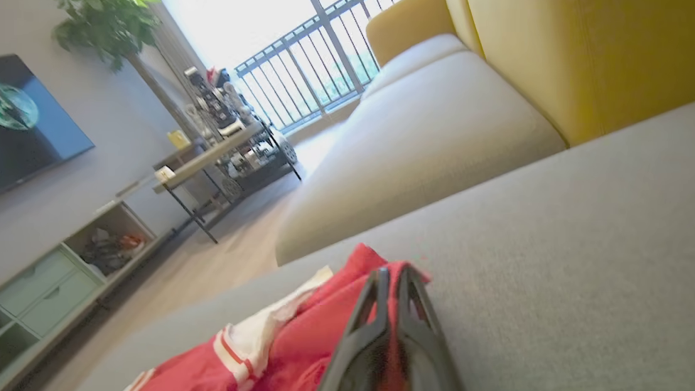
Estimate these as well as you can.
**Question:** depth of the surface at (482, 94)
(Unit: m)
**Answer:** 0.681 m.

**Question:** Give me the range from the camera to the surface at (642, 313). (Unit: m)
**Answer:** 0.154 m.

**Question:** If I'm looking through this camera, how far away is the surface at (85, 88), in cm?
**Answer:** 263.1 cm.

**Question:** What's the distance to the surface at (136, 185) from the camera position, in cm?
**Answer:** 231.5 cm.

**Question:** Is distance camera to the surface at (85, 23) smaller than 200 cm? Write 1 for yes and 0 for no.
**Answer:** 0

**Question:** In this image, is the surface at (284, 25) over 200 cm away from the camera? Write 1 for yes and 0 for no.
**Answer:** 1

